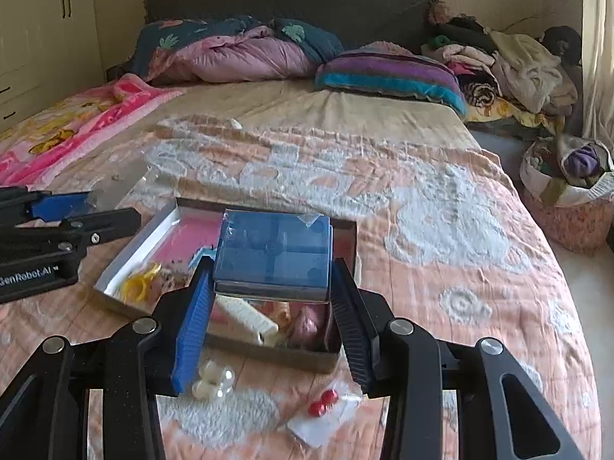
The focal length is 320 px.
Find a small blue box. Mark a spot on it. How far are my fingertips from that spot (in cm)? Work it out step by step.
Where the fingertips would meet: at (275, 274), depth ≈ 12.9 cm
Small blue box: at (270, 254), depth ≈ 10.5 cm
Ahead = object depth - fingertip depth = 10.5 - 12.9 = -2.4 cm
Right of the fingertips ≈ -0.2 cm
Down from the fingertips ≈ -1.4 cm
Total distance = sqrt(ahead^2 + right^2 + down^2) = sqrt((-2.4)^2 + (-0.2)^2 + (-1.4)^2) = 2.8 cm
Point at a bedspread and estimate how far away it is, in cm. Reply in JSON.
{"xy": [450, 245], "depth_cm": 44.0}
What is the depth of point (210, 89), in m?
1.366
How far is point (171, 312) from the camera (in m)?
0.080
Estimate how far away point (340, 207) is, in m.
0.550
